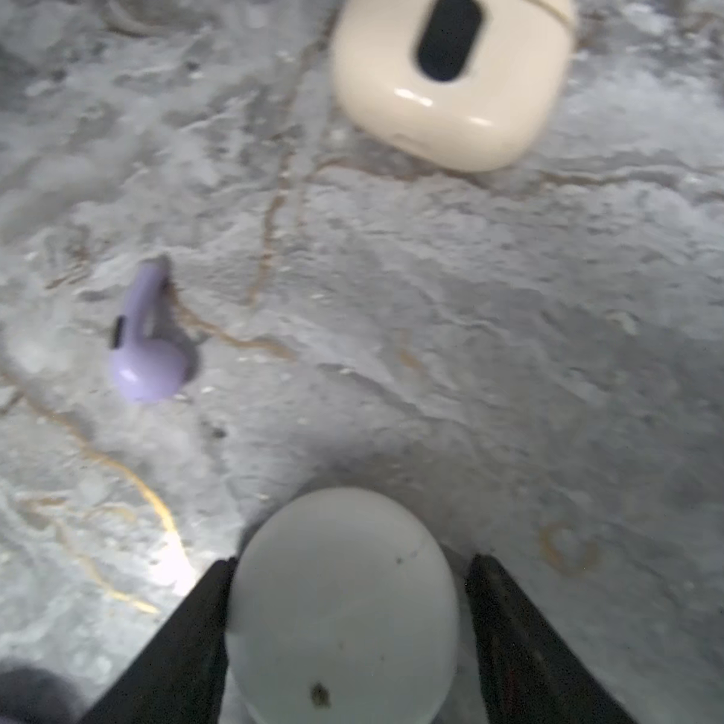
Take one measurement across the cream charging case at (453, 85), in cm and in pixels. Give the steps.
True size ≈ 5.1 cm
Edge pixels: (333, 85), (560, 85)
Apparent size = 560 − 333 = 227 px
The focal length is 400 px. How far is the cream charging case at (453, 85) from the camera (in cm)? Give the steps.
Depth = focal length × true size / apparent size = 400 × 5.1 / 227 = 9.0 cm
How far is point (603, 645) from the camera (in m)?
0.10
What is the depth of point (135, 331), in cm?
9.4
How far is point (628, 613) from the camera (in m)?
0.10
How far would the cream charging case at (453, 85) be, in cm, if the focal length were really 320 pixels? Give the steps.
Depth = focal length × true size / apparent size = 320 × 5.1 / 227 = 7.2 cm
